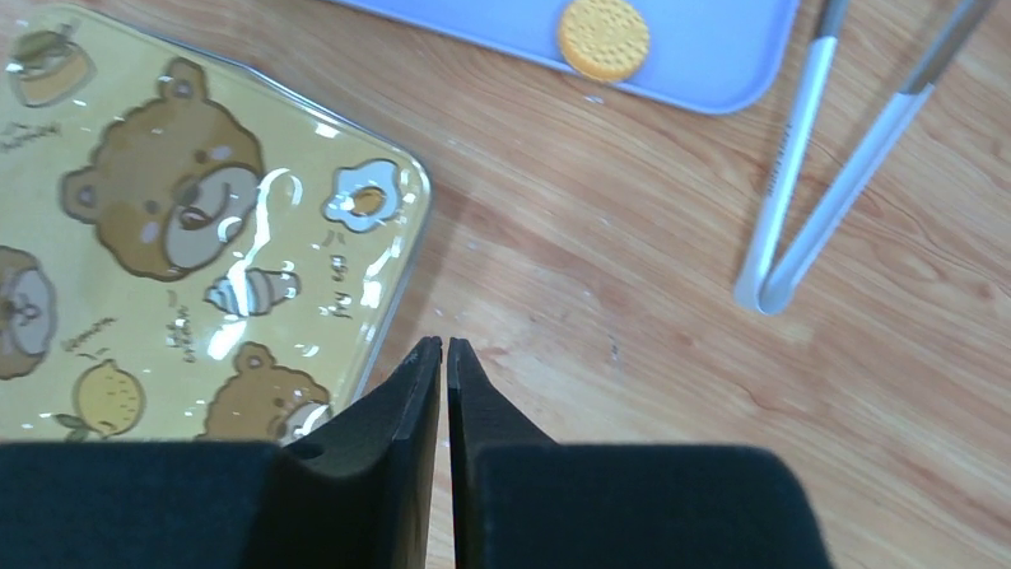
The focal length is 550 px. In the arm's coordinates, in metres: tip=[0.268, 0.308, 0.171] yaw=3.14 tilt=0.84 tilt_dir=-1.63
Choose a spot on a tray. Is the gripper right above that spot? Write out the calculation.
Tray: pixel (180, 233)
Going straight down, the gripper lands at: (439, 308)
Error right in the image ≈ -0.109 m
Error up in the image ≈ 0.037 m
Image right, in the arm's axes = (cos(yaw), sin(yaw)) = (cos(3.14), sin(3.14)) = (-1.000, 0.002)
Image up, in the arm's axes = (-sin(yaw), cos(yaw)) = (-0.002, -1.000)
Move = error right * image right + error up * image up = -0.109 * (-1.000, 0.002) + 0.037 * (-0.002, -1.000) = (0.109, -0.037) m
Target = tip + move = (0.268, 0.308) + (0.109, -0.037) = (0.377, 0.271) m
Length of the move = sqrt(0.109^2 + (-0.037)^2) = 0.115 m
Lined up (within 0.02 m)? 0.115 >= 0.02, so no
